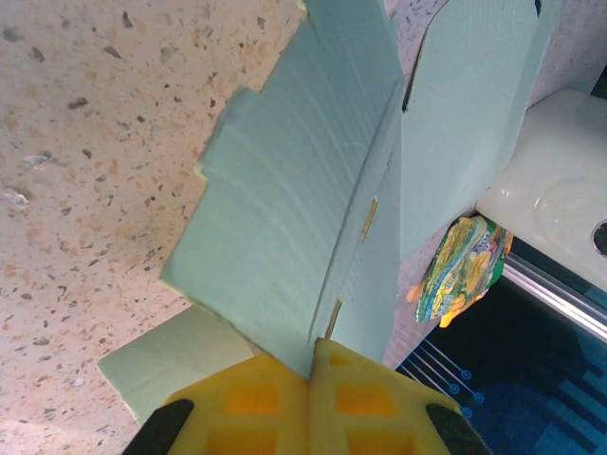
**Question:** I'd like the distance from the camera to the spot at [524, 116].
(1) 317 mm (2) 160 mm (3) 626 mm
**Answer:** 1

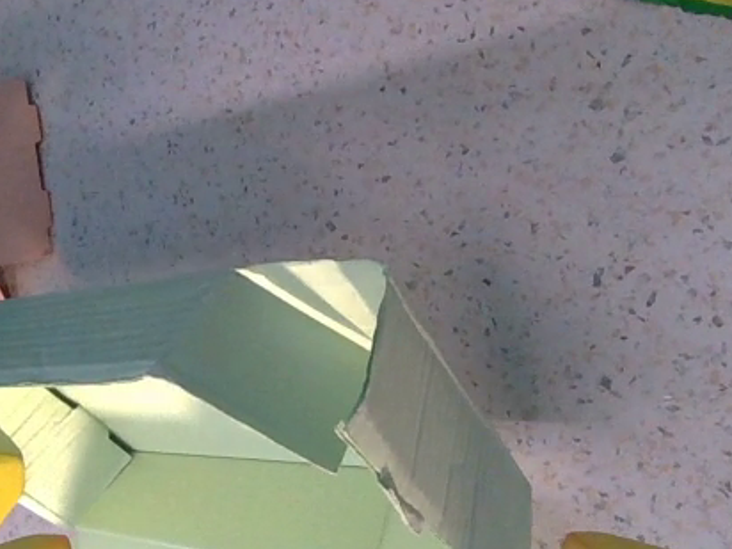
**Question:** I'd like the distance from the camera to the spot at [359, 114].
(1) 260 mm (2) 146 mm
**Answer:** 1

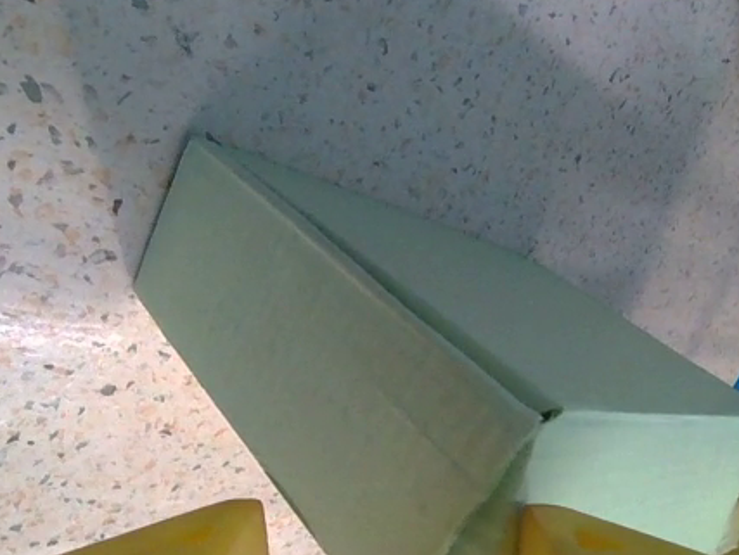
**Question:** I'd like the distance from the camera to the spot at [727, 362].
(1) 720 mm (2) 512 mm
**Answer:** 2

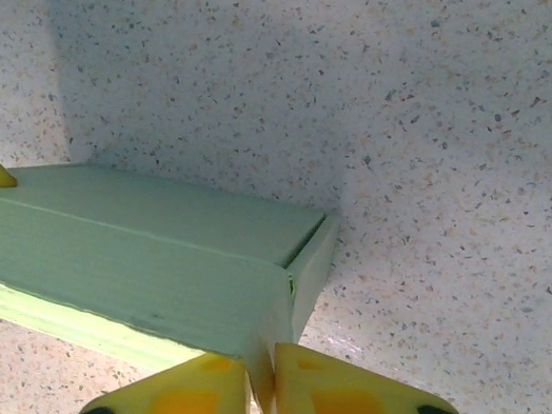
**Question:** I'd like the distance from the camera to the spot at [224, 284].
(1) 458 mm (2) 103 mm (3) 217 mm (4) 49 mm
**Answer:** 2

